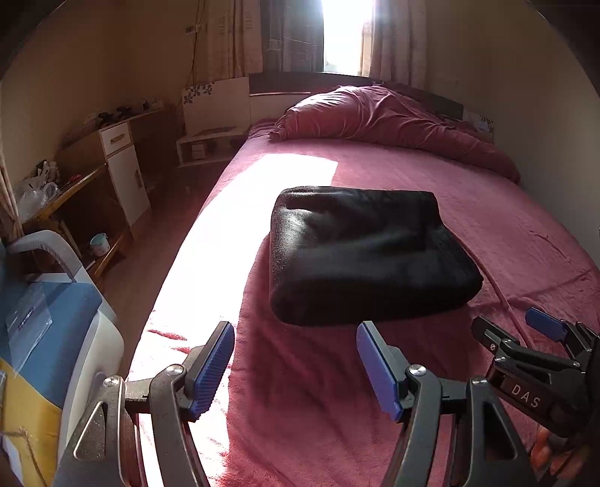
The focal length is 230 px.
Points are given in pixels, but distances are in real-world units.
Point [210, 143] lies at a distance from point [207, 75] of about 0.63 m.
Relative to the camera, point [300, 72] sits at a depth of 1.37 m.
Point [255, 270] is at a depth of 0.36 m.
